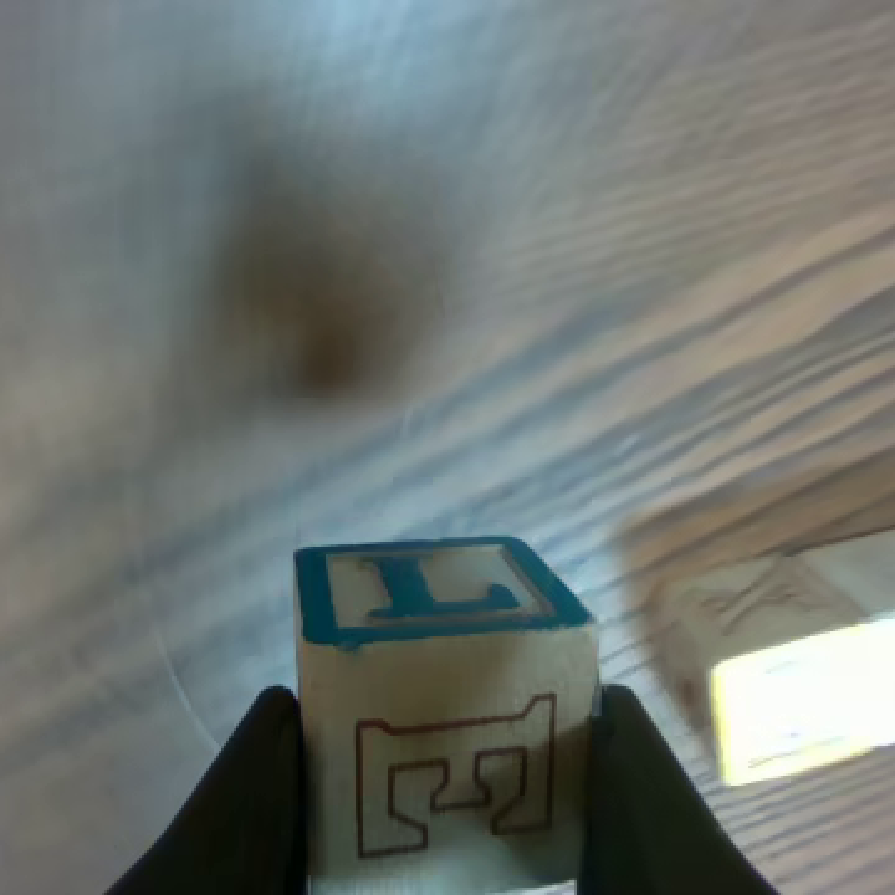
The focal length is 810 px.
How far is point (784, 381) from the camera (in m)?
0.16
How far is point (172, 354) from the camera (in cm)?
14.3
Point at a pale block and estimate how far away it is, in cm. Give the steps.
Pixel: (446, 630)
Edges: (305, 725), (590, 708)
Size in the image = √((590 − 305)² + (725 − 708)²) = 286 px
Actual size ≈ 2.9 cm
Distance from the camera = focal length × actual size ÷ size in the image = 810 × 2.9 ÷ 286 = 8.2 cm
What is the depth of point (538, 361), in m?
0.15
